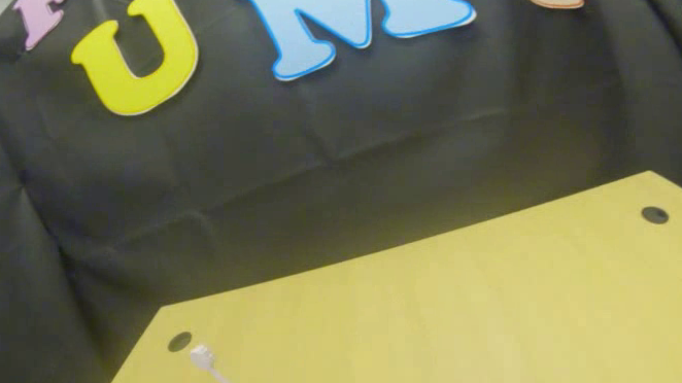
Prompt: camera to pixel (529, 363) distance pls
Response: 9.9 in.

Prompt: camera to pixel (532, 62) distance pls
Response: 18.2 in.

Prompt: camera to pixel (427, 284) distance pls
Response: 17.5 in.

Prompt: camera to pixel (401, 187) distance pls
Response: 22.8 in.

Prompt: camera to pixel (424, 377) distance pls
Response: 11.2 in.

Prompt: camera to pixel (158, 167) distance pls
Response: 25.0 in.

